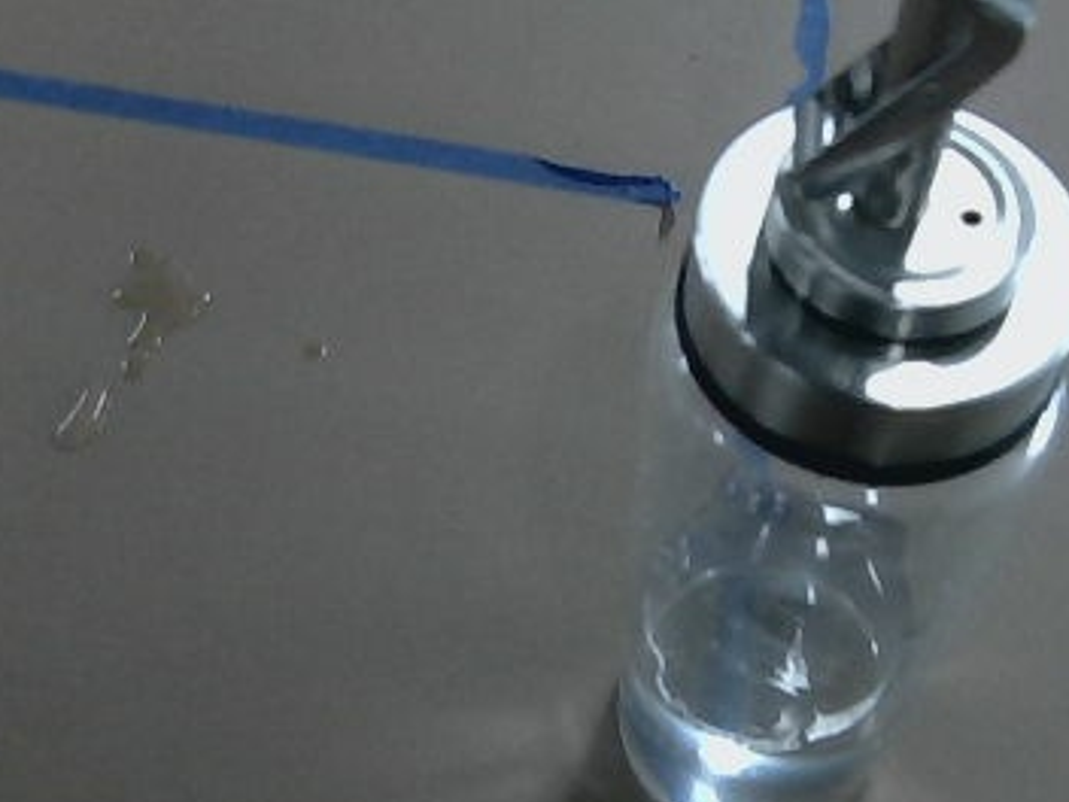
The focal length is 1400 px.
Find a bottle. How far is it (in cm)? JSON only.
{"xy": [873, 329], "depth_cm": 16.9}
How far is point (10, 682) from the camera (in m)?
0.306
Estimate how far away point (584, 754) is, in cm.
31.0
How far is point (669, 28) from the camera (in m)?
0.417
